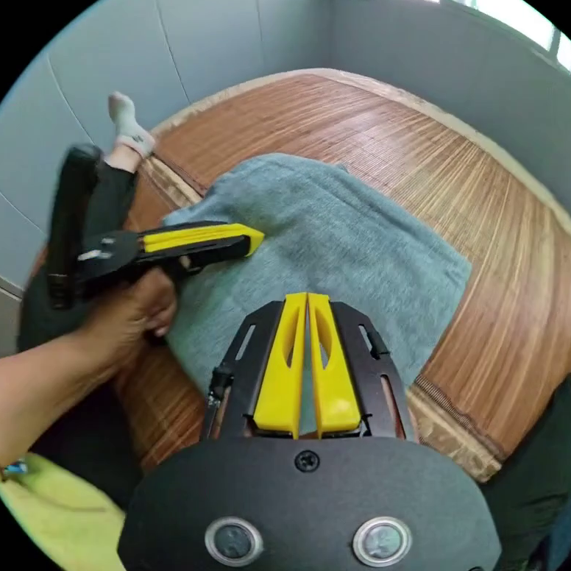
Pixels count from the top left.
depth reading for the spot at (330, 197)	0.266 m
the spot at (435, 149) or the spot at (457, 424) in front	The spot at (457, 424)
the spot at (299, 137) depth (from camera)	0.405 m
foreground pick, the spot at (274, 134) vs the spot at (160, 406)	The spot at (160, 406)
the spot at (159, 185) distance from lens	0.406 m
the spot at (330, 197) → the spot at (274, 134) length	0.296 m
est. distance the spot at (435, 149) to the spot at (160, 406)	0.752 m
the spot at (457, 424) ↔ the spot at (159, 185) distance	0.697 m
